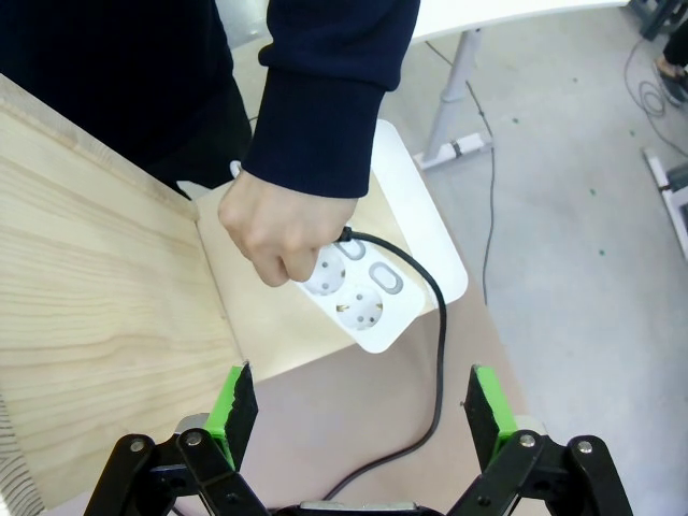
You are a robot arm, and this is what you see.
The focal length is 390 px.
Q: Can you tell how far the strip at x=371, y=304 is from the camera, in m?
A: 0.317
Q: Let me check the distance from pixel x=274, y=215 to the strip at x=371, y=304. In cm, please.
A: 12.1
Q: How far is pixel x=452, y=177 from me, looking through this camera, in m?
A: 1.376
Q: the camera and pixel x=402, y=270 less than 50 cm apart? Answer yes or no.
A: yes
